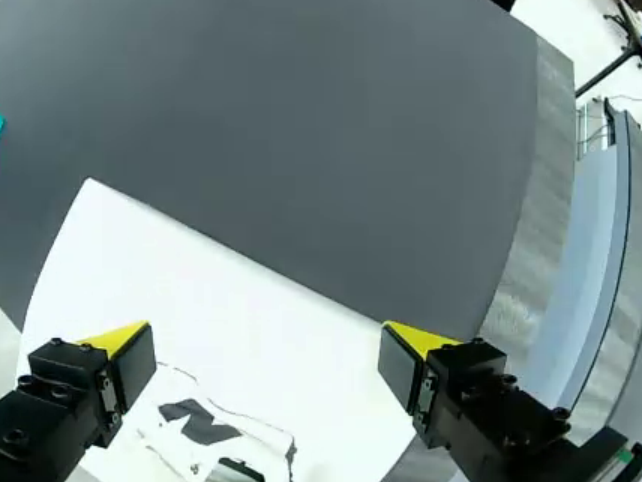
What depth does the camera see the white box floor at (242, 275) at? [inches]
The depth is 14.8in.
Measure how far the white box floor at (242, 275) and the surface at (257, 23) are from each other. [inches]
Around 15.0in.
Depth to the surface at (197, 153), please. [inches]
Its depth is about 15.0in.
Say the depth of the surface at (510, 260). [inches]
Roughly 16.3in.
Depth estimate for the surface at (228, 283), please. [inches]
14.7in or so.
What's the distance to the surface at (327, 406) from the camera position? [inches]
14.7in or so.
